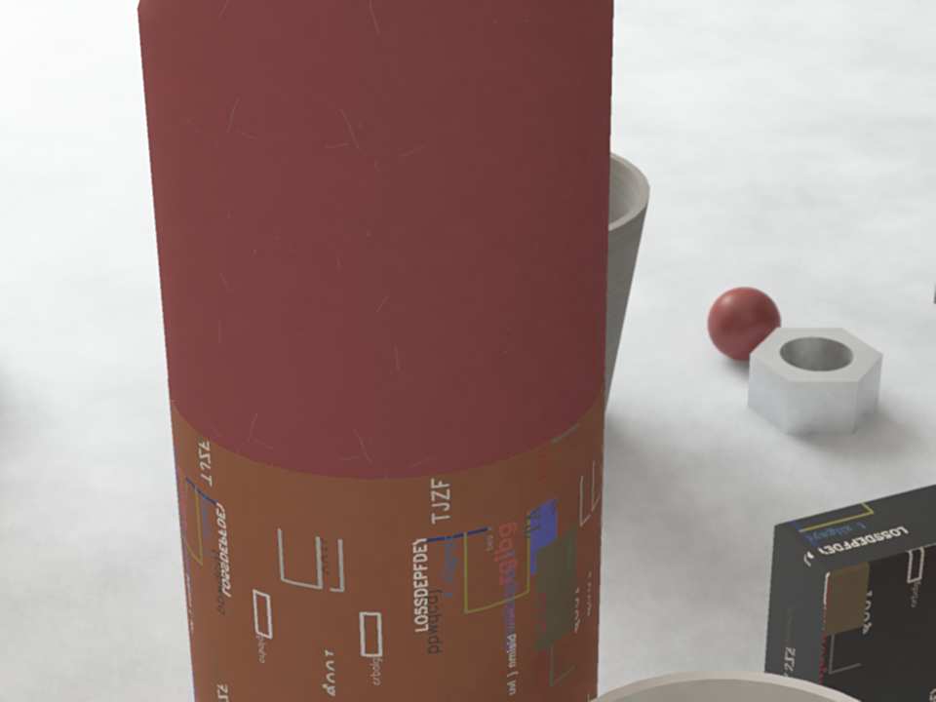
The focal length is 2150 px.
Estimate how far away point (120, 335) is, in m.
0.78
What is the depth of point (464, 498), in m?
0.40
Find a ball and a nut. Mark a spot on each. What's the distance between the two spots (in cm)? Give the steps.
Ball: pixel (742, 321), depth ~ 74.4 cm
Nut: pixel (814, 380), depth ~ 70.5 cm
Difference across the image ~ 2.7 cm
Depth difference = 74.4 - 70.5 = 3.9 cm
Straight-line distance = sqrt(difference across the image**2 + depth difference**2) = sqrt(2.7**2 + 3.9**2) = 4.7 cm
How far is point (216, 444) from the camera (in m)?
0.41
